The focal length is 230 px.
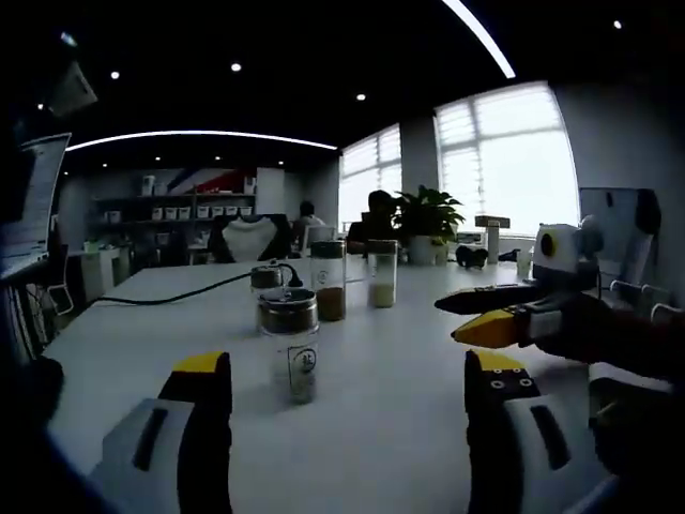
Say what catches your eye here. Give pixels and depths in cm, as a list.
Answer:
- white desk [407, 364]: 21.1 cm

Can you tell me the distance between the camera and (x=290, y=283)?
53.1cm

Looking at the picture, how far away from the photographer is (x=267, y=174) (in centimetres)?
481.9

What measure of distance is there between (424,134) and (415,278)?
2.740 metres

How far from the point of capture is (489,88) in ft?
5.616

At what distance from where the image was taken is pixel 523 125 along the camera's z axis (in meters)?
1.554

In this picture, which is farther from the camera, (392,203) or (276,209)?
(276,209)

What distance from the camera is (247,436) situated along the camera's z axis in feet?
0.340

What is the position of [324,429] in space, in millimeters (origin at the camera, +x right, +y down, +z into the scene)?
(-18, 121, 122)

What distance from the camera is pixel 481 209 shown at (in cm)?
217.3

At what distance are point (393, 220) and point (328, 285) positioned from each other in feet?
2.603

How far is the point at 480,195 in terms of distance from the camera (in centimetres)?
216.8

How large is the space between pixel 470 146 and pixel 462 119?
1.309 feet

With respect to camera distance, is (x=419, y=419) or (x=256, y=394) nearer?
(x=419, y=419)

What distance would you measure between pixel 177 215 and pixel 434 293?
5.032m

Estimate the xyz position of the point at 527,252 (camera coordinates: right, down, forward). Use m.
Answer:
(0.671, -0.015, 0.663)

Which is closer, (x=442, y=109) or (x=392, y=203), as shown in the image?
(x=392, y=203)

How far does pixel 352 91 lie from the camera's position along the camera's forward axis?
255.3 cm
